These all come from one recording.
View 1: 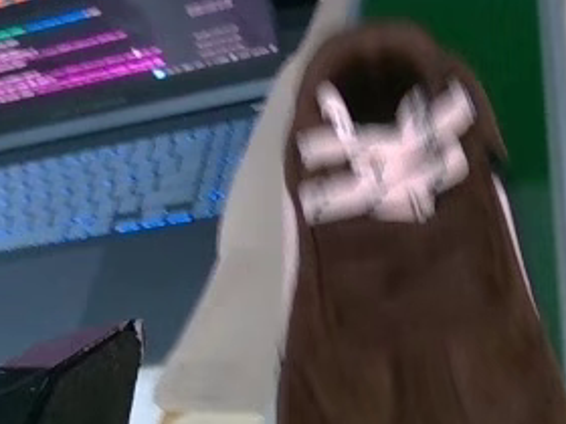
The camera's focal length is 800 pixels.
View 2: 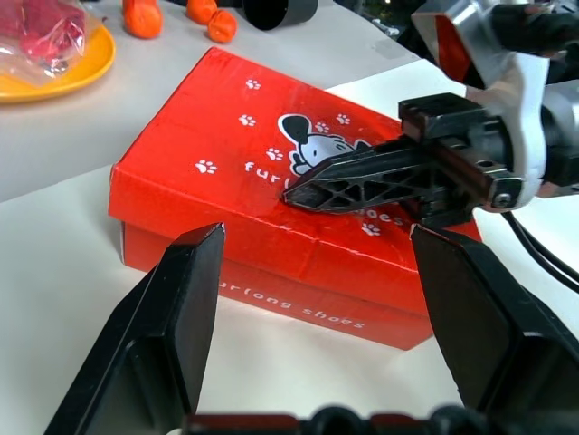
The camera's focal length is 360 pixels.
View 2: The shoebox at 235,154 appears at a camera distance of 0.19 metres.
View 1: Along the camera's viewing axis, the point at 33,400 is 0.08 metres out.
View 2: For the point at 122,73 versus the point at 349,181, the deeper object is the point at 122,73.
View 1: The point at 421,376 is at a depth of 0.15 metres.
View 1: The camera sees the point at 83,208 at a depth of 0.56 metres.
